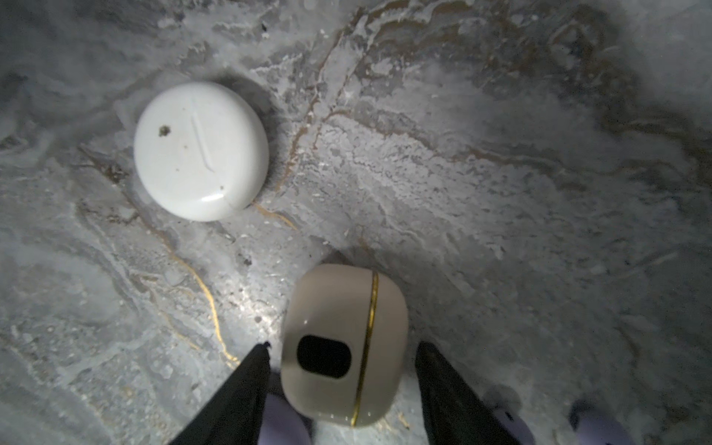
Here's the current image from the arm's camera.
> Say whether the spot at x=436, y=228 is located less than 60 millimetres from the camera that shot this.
No.
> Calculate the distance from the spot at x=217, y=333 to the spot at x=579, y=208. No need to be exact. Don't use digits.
One hundred sixty-one millimetres.
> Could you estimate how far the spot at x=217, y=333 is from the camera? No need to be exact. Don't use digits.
One hundred eleven millimetres.
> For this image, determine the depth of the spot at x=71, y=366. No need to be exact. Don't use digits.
One hundred fifteen millimetres.
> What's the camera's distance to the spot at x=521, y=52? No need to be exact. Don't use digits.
One hundred one millimetres.
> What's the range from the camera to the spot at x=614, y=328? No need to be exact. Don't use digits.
One hundred one millimetres.
